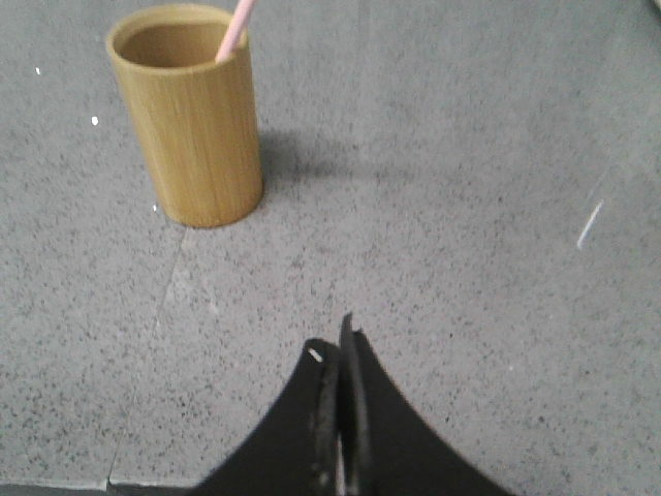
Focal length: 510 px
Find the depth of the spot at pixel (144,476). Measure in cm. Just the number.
27

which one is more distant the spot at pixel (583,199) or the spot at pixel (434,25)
spot at pixel (434,25)

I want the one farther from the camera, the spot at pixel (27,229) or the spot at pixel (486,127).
spot at pixel (486,127)

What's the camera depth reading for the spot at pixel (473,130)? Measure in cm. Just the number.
45

